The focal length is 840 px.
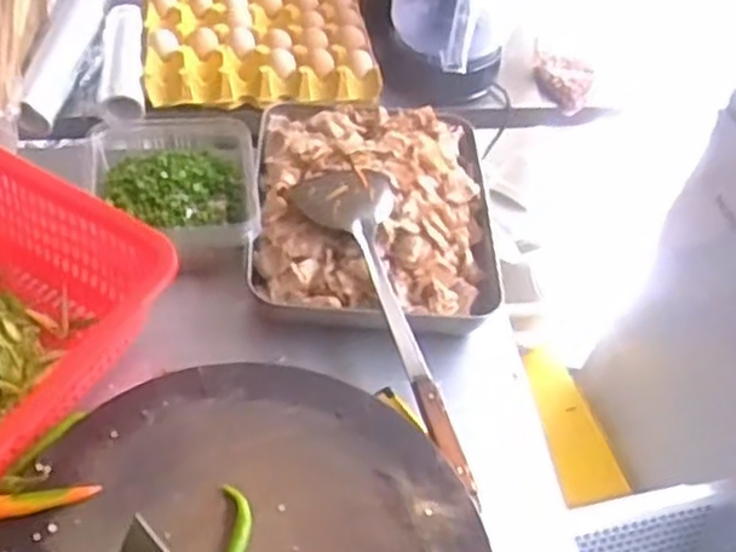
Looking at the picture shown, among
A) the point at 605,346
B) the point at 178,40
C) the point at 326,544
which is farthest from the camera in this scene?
the point at 605,346

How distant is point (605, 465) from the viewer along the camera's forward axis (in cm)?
134.5

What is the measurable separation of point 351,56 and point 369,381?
1.706 feet

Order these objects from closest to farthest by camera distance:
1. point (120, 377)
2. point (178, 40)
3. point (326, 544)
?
point (326, 544)
point (120, 377)
point (178, 40)

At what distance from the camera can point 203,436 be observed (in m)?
0.644

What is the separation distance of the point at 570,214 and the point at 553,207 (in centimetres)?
3.3

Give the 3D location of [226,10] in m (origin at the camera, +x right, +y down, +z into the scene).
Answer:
(-0.191, -0.359, 1.131)

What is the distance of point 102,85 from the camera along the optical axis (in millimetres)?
1022

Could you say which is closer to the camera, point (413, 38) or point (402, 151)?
point (402, 151)

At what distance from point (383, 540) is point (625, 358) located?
1.009 m

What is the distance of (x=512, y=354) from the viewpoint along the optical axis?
79.9 centimetres

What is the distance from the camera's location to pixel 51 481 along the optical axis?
606mm

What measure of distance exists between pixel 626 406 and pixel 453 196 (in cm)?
84.7

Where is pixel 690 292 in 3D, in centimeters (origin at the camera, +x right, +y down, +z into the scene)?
(48.7, 2.5, 130.2)

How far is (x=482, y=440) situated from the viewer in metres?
0.770

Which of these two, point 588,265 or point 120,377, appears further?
point 588,265

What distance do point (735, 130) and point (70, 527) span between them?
907mm

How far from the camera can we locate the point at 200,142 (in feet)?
2.847

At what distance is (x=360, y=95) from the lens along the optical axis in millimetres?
1078

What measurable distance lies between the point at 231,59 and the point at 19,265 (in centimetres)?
42.3

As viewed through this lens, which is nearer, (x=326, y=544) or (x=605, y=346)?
(x=326, y=544)

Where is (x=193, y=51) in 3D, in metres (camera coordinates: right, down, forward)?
(-0.224, -0.288, 1.071)

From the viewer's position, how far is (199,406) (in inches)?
25.96
